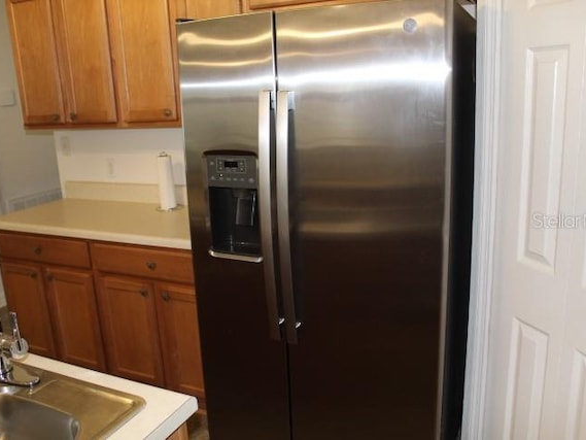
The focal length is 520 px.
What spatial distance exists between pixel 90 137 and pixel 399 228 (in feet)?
7.47

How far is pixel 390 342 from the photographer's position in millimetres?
1666

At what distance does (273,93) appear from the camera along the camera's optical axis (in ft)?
5.36

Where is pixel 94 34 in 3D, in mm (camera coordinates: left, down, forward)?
(969, -903, 2544)

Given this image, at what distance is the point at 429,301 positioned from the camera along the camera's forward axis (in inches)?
62.4

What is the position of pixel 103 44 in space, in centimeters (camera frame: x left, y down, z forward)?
(92, -85, 253)

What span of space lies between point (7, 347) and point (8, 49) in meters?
3.52

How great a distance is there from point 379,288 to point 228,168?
2.11 feet

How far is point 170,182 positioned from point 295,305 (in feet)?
4.22

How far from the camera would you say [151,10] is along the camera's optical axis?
2345mm

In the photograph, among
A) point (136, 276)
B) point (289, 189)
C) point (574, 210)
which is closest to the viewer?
point (574, 210)

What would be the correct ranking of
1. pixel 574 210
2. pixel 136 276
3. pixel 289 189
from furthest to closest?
1. pixel 136 276
2. pixel 289 189
3. pixel 574 210

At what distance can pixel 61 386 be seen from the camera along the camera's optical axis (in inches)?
42.4

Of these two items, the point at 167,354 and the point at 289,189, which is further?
the point at 167,354

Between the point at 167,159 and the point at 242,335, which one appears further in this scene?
the point at 167,159

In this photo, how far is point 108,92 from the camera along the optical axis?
8.50 ft

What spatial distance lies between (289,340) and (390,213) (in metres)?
0.58

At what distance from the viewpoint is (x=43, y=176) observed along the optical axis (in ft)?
13.7

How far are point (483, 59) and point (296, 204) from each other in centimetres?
74

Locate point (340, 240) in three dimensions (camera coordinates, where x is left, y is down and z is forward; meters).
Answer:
(-0.15, 0.06, 1.65)

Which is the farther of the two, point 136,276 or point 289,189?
point 136,276

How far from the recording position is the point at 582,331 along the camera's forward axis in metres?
1.39

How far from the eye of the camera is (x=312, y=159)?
5.31ft
